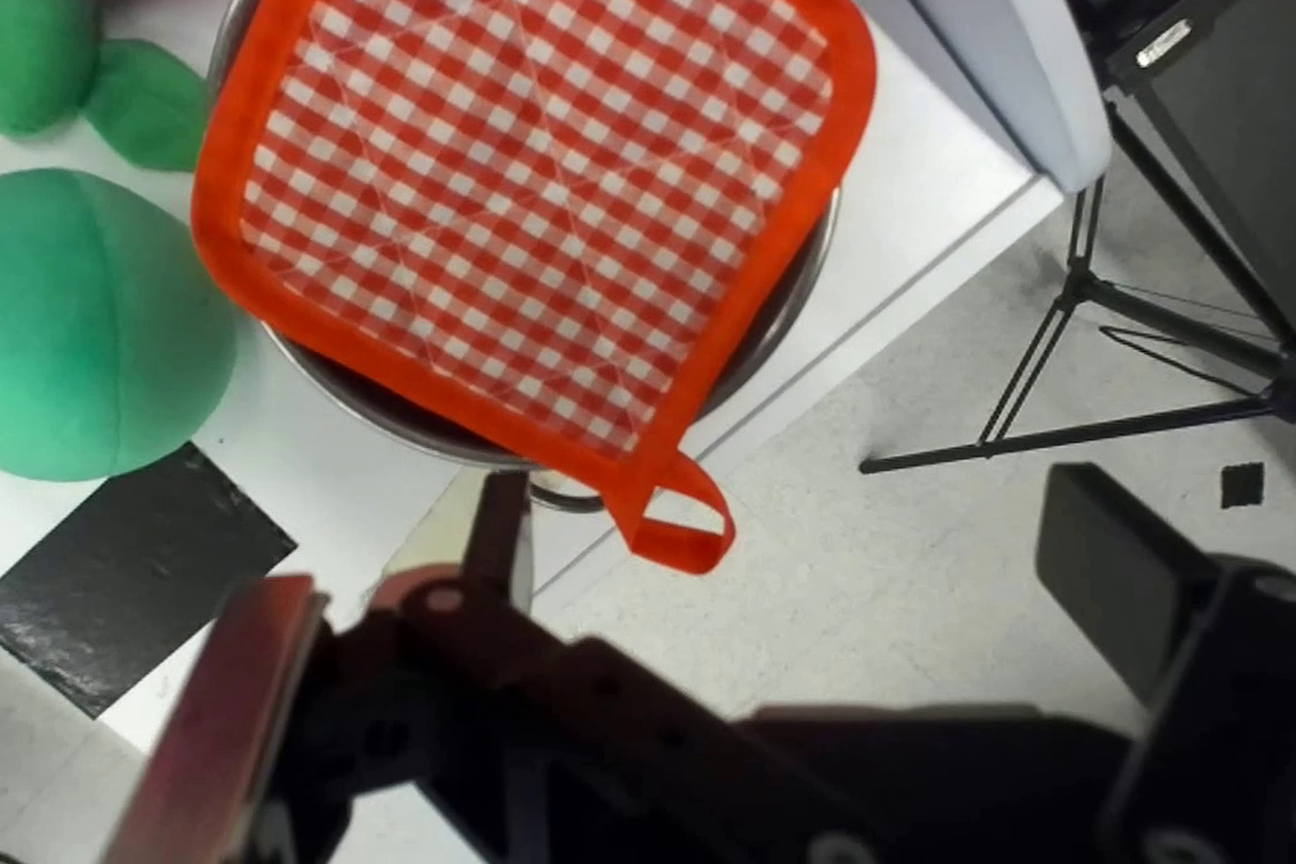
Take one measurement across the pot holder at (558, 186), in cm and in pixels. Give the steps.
Physical size ≈ 11.2 cm
Opposite edges: (217, 92), (785, 275)
Size in pixels = √((785 - 217)² + (275 - 92)²) = 597 px
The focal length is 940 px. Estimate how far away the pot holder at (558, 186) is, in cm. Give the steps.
Depth = focal length · physical size / size in pixels = 940 · 11.2 / 597 = 17.6 cm
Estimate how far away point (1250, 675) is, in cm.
9.2
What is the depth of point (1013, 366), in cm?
122.3
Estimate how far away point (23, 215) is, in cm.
19.0
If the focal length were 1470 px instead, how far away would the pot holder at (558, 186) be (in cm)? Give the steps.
Depth = focal length · physical size / size in pixels = 1470 · 11.2 / 597 = 27.6 cm
